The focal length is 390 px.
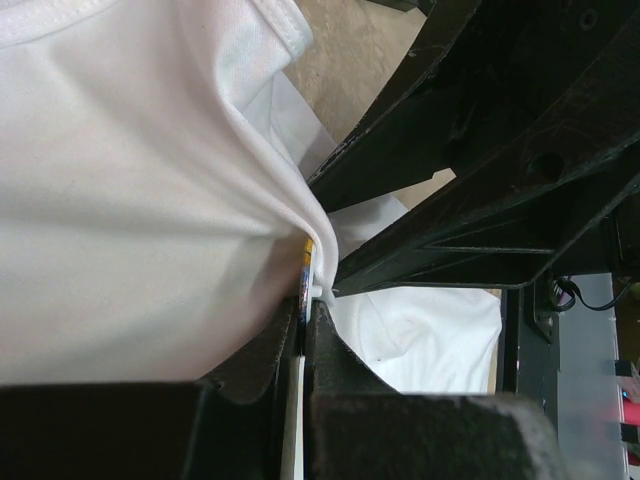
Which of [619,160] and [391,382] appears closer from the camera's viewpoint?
[619,160]

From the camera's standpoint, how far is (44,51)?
0.342 ft

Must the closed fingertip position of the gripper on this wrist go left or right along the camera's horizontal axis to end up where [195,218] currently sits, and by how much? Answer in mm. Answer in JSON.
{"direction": "left", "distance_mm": 35}

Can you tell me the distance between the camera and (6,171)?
0.09 meters

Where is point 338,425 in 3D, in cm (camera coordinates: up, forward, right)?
(-1.5, 3.1, 0.1)

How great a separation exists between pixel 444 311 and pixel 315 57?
0.551ft

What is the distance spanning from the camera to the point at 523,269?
0.15 meters

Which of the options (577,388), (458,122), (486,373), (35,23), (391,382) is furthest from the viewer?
(577,388)

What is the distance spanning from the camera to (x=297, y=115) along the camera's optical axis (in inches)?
6.79

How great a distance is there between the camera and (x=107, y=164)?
0.373 feet

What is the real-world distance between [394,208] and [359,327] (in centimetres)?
7.9

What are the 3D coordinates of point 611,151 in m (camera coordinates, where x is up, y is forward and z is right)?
(0.021, 0.089, 0.066)

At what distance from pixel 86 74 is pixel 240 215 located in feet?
0.20

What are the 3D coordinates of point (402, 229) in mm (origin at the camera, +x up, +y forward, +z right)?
(4, 123, 24)

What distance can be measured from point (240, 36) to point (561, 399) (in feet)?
1.56

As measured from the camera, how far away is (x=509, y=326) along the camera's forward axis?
35.6 centimetres

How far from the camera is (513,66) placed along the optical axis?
13.2 centimetres

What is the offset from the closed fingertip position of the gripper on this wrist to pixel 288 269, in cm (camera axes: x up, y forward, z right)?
(1.5, -0.2, -0.6)

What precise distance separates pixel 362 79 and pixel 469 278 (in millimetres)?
137

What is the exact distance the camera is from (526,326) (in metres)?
0.37

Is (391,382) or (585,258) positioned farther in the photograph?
(585,258)

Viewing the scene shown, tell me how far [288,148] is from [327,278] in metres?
0.06

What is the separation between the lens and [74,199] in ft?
0.34

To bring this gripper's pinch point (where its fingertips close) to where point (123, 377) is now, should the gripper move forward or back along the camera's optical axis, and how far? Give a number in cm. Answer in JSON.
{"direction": "back", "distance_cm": 4.2}

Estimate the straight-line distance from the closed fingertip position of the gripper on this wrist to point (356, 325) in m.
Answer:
0.03

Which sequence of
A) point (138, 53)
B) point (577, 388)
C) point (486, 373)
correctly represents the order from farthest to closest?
point (577, 388) → point (486, 373) → point (138, 53)

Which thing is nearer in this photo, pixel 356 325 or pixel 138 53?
pixel 138 53
